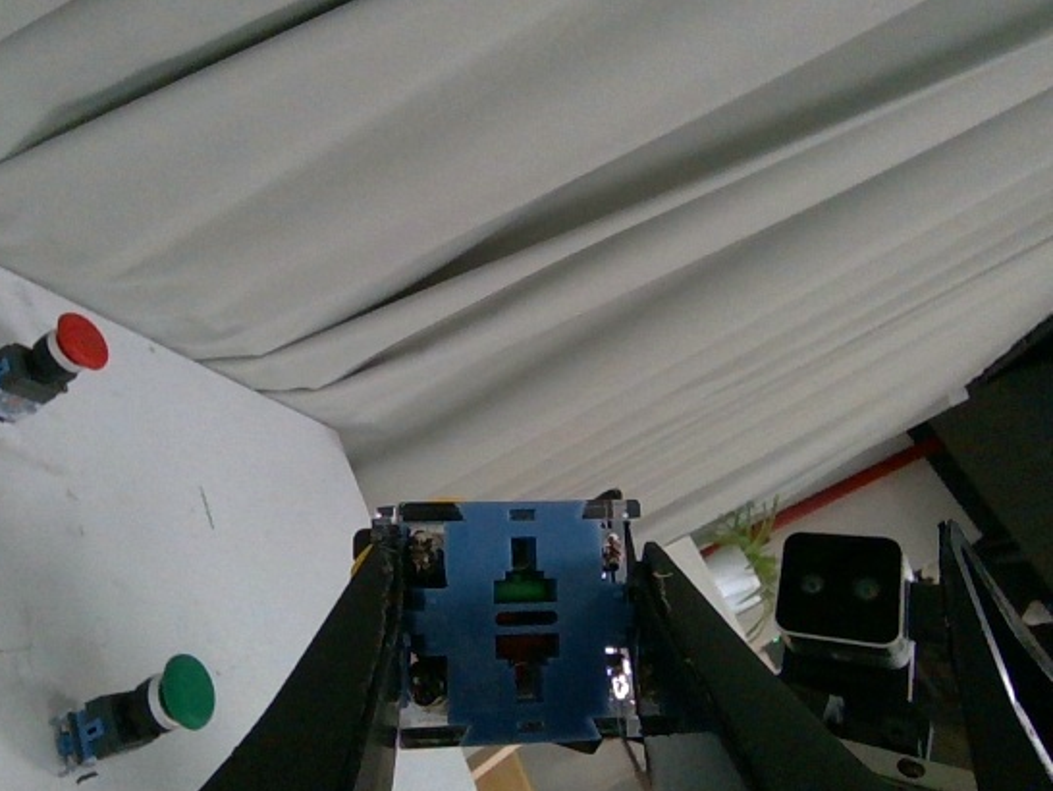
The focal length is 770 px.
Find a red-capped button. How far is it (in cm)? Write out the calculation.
Position in the image: (81, 340)
Opposite edges: (60, 320), (103, 364)
Apparent size = sqrt((103 - 60)^2 + (364 - 320)^2) = 62 px
Real size ≈ 3.5 cm
Depth = focal length * real size / apparent size = 770 * 3.5 / 62 = 43.5 cm
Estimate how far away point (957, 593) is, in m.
0.20
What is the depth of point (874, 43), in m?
0.65
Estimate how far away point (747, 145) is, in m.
0.71
